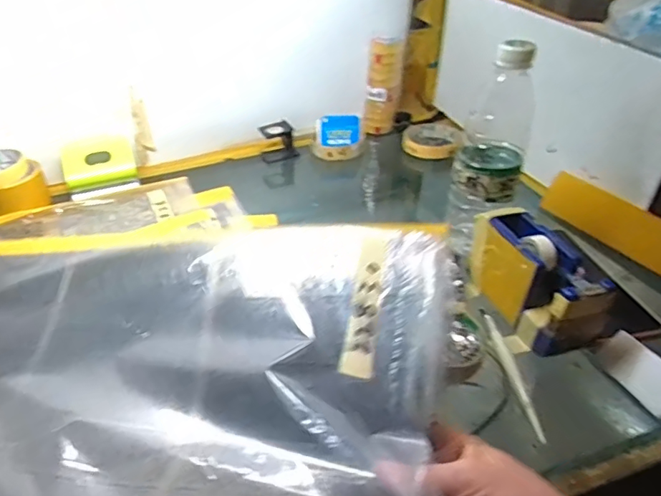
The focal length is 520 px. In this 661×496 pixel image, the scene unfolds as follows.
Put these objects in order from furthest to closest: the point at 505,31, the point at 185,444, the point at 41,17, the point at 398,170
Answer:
the point at 398,170, the point at 41,17, the point at 505,31, the point at 185,444

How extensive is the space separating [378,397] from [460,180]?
317mm

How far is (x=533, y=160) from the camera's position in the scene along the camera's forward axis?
784mm

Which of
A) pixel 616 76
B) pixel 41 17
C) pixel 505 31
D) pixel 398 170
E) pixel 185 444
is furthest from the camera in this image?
pixel 398 170

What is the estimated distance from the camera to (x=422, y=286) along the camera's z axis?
0.385 m

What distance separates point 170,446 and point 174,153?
2.553 ft

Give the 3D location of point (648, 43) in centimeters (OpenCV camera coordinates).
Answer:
(33.6, -22.1, 62.4)

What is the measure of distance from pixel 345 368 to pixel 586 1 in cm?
80.7

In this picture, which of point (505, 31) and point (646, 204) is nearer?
point (646, 204)

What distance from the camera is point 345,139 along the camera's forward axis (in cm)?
83.8

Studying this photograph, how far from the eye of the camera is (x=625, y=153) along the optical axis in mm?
647

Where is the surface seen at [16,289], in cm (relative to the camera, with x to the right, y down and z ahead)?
(-32.4, 4.4, 48.7)

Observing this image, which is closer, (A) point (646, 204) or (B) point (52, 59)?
(A) point (646, 204)

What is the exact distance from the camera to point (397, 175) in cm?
108.1

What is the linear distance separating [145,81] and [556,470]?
0.911 meters

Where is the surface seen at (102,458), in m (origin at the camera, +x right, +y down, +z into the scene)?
(-0.168, 0.155, 0.356)

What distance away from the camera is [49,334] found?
0.437 m

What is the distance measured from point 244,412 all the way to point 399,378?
0.116 m

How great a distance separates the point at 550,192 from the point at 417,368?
0.468 m

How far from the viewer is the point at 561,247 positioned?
0.510 meters

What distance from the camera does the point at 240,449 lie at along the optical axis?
1.191 ft

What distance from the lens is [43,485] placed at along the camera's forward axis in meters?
0.329

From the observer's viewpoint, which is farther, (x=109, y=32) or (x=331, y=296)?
(x=109, y=32)
